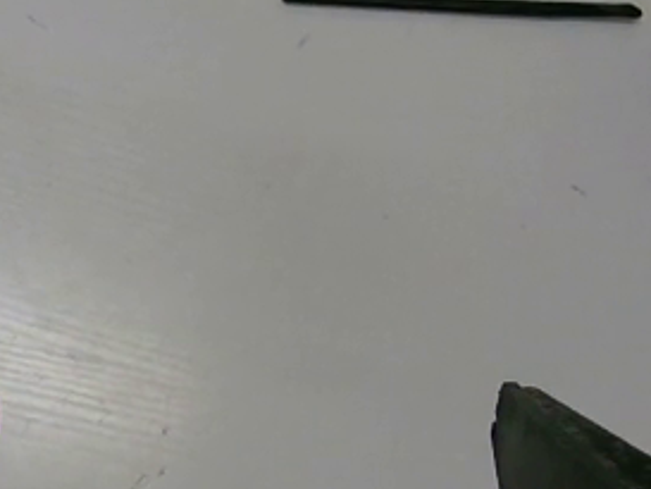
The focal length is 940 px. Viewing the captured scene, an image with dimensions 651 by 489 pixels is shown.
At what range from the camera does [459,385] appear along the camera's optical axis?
0.41 m

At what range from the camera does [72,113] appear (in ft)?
1.29

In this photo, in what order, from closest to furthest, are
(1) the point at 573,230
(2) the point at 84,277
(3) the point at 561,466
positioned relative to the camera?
(3) the point at 561,466
(2) the point at 84,277
(1) the point at 573,230

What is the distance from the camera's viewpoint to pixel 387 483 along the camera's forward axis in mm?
388

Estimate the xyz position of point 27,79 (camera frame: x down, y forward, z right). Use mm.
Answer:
(-69, 393, -126)

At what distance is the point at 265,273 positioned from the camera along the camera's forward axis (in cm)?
39.7

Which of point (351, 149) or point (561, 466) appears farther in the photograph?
point (351, 149)

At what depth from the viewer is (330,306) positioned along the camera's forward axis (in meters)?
0.40

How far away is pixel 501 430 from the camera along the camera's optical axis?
146 mm

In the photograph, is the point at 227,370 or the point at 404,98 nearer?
the point at 227,370

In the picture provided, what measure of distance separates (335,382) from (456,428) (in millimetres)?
56

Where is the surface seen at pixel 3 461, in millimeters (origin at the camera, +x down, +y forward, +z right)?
(85, 355, -126)

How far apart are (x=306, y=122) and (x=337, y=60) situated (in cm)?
3.4

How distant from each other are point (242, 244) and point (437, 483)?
130 millimetres

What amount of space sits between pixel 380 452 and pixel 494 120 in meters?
0.16

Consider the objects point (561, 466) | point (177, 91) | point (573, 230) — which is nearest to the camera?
point (561, 466)

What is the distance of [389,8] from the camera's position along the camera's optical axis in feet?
1.44

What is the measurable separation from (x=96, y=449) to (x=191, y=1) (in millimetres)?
199

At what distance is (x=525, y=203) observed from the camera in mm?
433

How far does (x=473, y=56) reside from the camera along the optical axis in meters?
0.45

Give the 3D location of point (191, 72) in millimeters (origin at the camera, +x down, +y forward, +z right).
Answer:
(-75, 411, -59)

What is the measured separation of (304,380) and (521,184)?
136 mm

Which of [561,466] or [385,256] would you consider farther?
[385,256]
